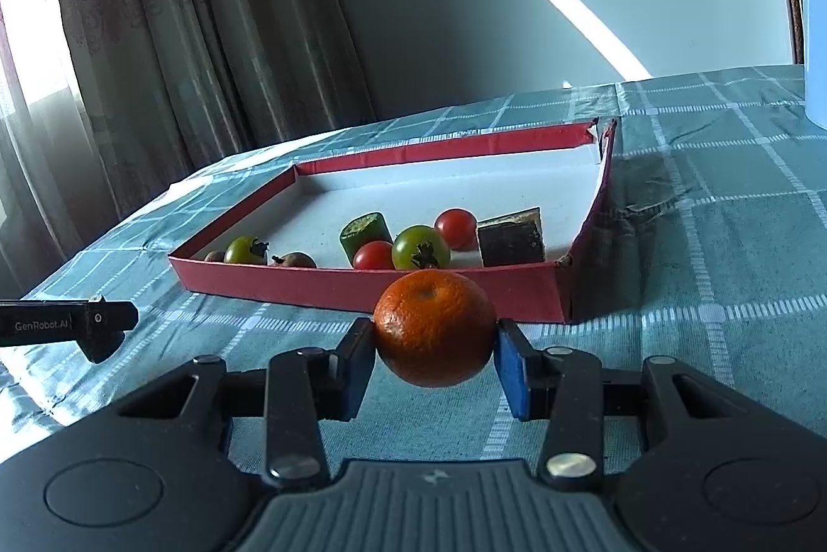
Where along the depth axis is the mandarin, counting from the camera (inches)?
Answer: 4.6 inches
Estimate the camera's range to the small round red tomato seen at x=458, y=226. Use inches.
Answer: 11.5 inches
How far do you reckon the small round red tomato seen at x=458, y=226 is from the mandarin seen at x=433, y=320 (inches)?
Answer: 7.0 inches
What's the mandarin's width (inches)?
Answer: 1.3 inches
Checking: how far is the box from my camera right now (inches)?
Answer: 14.4 inches
